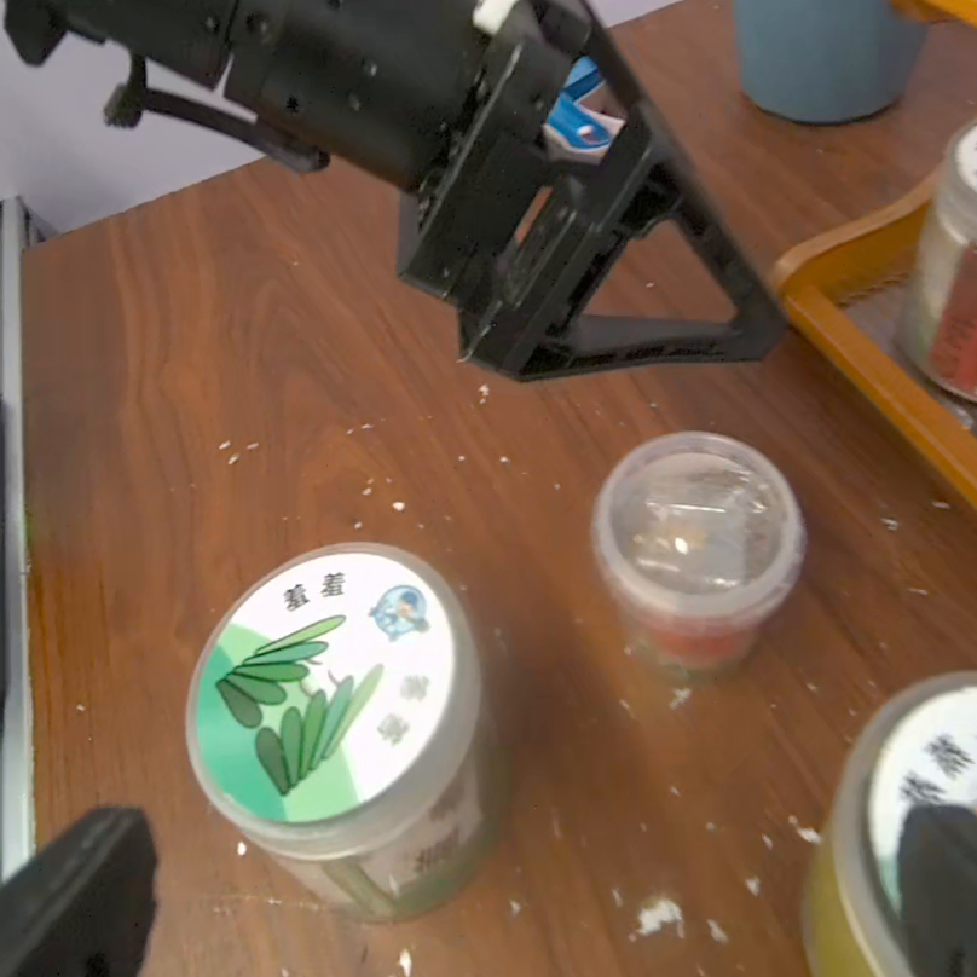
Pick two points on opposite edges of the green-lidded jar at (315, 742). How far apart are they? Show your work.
Real size ≈ 8.5 cm
Edges: (194, 766), (487, 708)
Size in pixels = √((487 − 194)² + (766 − 708)²) = 299 px
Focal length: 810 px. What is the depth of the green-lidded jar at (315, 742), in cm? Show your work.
Depth = focal length × real size / size in pixels = 810 × 8.5 / 299 = 23.0 cm
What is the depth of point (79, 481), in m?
0.43
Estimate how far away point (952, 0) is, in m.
0.30
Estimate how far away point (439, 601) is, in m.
0.25
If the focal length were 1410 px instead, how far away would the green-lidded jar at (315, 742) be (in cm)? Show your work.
Depth = focal length × real size / size in pixels = 1410 × 8.5 / 299 = 40.1 cm
